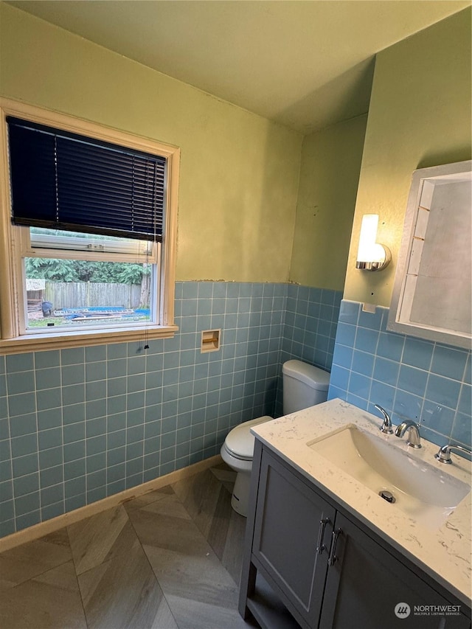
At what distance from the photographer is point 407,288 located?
4.18ft

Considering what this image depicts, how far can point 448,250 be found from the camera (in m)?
1.16

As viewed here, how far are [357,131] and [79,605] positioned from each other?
2.85 m

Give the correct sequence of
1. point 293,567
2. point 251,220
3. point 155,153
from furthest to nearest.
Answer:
point 251,220 > point 155,153 > point 293,567

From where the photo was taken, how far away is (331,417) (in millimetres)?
1352

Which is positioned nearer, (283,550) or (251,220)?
(283,550)

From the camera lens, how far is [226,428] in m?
2.24

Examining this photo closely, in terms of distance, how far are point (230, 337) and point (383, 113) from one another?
1.48 m

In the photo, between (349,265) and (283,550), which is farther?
(349,265)

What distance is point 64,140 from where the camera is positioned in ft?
4.56

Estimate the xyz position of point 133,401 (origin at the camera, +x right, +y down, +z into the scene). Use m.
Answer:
(-0.61, 0.52, 1.77)

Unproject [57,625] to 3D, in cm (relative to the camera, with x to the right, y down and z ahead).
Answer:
(-73, 128, 123)

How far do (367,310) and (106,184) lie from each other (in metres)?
1.44

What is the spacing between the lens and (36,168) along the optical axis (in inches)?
52.7

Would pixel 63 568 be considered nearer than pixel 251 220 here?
Yes

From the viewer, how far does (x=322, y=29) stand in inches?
46.1

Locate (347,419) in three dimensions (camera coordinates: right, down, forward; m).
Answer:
(0.50, 0.47, 1.34)

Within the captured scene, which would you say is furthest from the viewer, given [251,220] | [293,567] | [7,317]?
[251,220]

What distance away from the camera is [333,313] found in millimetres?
2012

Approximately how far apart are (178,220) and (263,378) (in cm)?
135

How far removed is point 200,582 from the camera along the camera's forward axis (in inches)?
56.6

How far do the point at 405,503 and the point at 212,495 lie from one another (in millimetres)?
1257

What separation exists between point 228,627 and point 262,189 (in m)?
2.34
